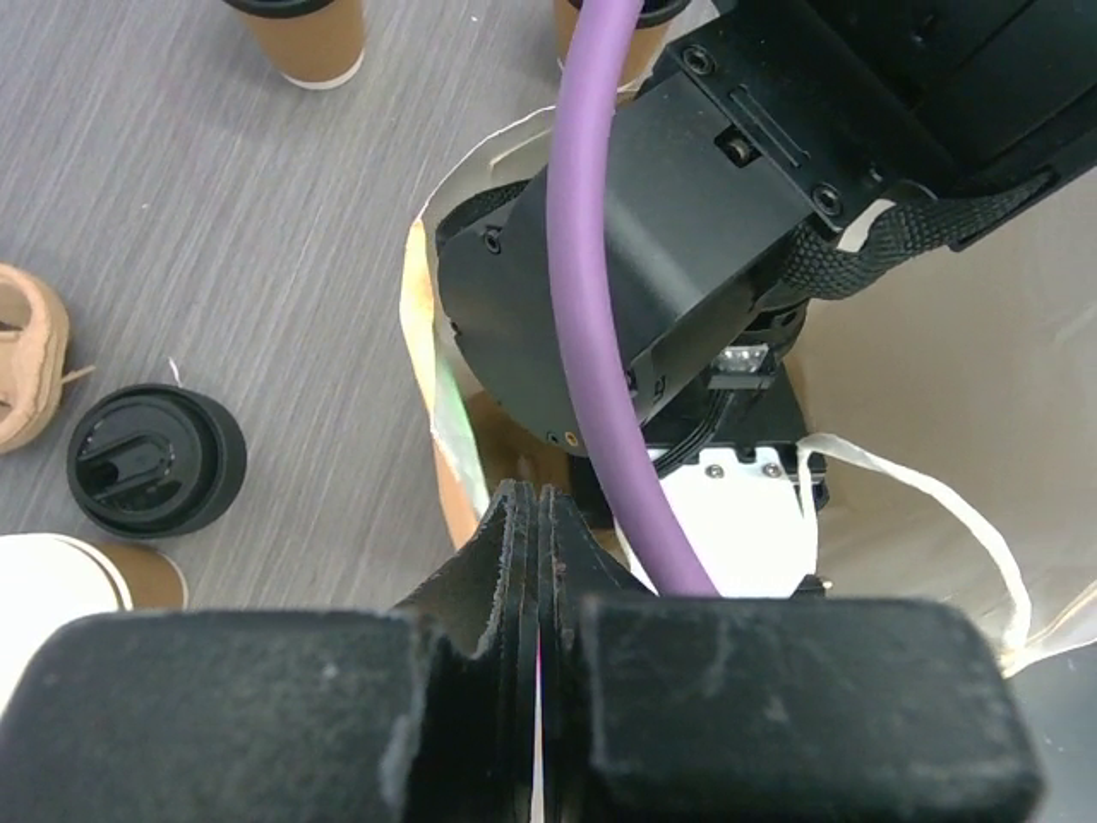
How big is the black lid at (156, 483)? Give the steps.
Real size ≈ 8.7 cm
Edge pixels: (156, 384), (156, 537)
Apparent size = 537 - 384 = 153 px
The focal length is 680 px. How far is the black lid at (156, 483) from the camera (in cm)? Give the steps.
Distance = focal length * real size / apparent size = 680 * 8.7 / 153 = 38.7 cm
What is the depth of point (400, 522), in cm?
41.6
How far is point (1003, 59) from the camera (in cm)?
11.1
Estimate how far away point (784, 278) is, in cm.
14.8
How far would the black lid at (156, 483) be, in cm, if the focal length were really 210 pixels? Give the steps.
Distance = focal length * real size / apparent size = 210 * 8.7 / 153 = 11.9 cm
